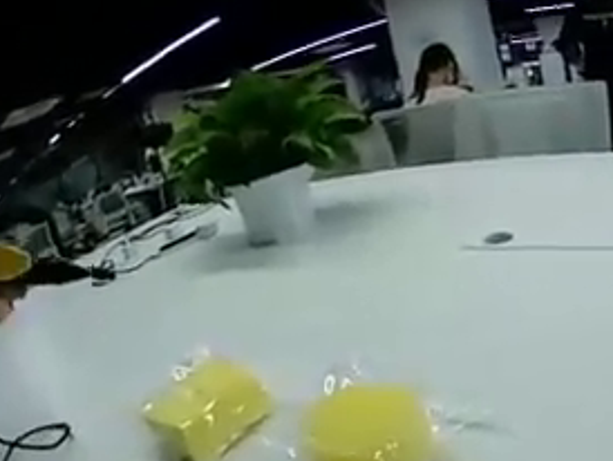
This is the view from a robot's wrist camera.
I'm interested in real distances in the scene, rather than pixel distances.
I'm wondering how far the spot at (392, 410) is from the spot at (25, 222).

Approximately 211.2 inches.

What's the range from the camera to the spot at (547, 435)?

Approximately 9.6 inches.

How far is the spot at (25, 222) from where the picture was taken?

Approximately 179.8 inches.

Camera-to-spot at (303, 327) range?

Approximately 20.2 inches.

